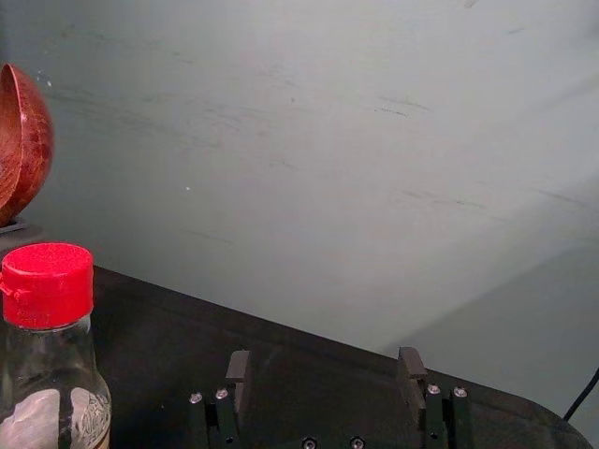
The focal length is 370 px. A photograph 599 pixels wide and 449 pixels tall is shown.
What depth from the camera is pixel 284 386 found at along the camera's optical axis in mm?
335

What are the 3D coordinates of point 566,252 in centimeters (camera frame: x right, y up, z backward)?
(45.6, -4.5, -62.2)

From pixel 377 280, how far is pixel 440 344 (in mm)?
187

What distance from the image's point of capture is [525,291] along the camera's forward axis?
662mm

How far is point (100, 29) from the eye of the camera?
0.69 meters

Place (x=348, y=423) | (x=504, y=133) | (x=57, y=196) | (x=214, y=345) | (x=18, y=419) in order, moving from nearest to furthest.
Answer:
(x=18, y=419) < (x=348, y=423) < (x=214, y=345) < (x=504, y=133) < (x=57, y=196)

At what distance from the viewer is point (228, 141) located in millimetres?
705

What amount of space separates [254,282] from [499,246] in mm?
481

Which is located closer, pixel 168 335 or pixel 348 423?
pixel 348 423

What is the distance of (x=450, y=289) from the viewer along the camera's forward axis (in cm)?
69.5

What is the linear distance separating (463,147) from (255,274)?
1.537 feet

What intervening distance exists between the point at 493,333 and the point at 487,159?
13.31 inches

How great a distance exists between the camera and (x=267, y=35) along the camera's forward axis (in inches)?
24.85

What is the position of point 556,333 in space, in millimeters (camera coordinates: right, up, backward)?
(475, -200, -673)

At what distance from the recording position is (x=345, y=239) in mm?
712

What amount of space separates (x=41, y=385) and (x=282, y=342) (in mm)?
249

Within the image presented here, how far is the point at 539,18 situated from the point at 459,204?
0.966 feet

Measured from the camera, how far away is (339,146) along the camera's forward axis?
659 millimetres

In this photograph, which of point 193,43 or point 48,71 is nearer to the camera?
point 193,43

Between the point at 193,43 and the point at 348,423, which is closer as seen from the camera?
the point at 348,423

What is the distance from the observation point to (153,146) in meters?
0.75

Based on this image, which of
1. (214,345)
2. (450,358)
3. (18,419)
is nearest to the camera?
(18,419)

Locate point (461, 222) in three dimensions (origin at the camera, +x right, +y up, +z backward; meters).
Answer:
(0.288, 0.006, -0.649)
